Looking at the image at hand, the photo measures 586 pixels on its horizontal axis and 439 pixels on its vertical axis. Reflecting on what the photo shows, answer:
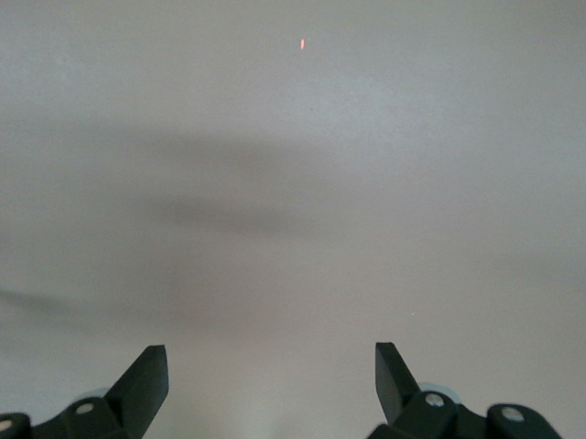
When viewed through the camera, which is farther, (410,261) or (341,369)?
(341,369)

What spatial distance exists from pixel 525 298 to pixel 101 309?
0.64 meters

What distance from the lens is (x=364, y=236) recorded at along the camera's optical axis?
19.95 inches

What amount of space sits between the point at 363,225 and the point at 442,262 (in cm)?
13.1

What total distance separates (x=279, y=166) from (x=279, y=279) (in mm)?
165

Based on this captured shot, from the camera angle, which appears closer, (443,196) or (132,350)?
(443,196)

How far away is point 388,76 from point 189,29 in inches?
10.15

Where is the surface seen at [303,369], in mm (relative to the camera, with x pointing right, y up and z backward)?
(13, -238, -563)

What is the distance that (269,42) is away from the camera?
1.456 feet

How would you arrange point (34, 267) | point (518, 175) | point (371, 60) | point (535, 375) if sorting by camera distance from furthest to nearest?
point (535, 375) → point (34, 267) → point (518, 175) → point (371, 60)

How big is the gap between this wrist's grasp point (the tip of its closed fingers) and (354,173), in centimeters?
35.6

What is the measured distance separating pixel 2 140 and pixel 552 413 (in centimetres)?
93.3

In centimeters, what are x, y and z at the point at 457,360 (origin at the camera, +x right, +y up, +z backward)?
(25.7, -22.2, -55.7)

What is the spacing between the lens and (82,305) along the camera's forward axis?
0.54 metres

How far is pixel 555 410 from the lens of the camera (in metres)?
0.58

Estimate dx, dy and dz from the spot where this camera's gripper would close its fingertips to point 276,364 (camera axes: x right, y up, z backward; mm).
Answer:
(-18, -169, -398)

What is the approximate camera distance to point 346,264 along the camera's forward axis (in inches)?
20.39

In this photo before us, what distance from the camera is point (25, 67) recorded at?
17.83 inches

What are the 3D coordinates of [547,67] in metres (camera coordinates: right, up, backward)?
(0.321, 0.196, -0.447)

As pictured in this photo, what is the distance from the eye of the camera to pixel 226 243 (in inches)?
20.13

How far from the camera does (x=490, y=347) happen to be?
0.55m

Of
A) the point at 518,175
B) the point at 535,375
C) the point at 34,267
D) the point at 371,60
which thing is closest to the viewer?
the point at 371,60

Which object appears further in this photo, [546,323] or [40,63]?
[546,323]

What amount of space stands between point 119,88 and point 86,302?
12.62 inches

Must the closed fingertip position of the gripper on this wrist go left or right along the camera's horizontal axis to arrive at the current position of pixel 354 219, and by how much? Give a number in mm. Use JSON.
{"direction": "right", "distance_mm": 95}

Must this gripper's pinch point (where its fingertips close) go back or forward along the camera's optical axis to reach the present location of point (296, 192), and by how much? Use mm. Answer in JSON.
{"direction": "forward", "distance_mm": 328}

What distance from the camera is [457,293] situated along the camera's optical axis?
52.8 centimetres
